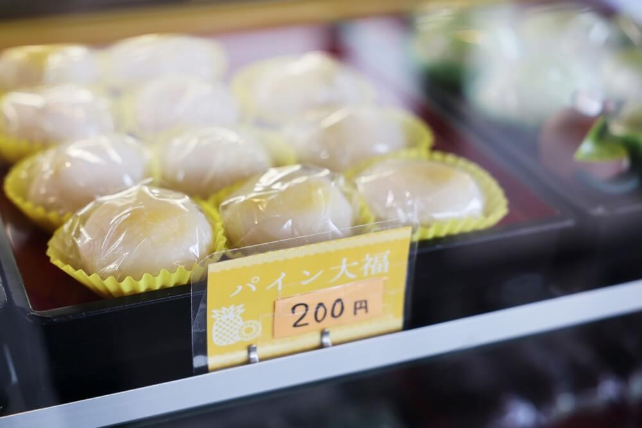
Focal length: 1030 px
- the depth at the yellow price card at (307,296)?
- Depth: 416 mm.
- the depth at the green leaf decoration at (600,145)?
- Depth: 511 mm.
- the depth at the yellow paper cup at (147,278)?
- Depth: 412 mm.
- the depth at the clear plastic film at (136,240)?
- Depth: 425 mm.
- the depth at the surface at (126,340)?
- Depth: 413 mm.
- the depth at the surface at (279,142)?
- Depth: 535 mm.
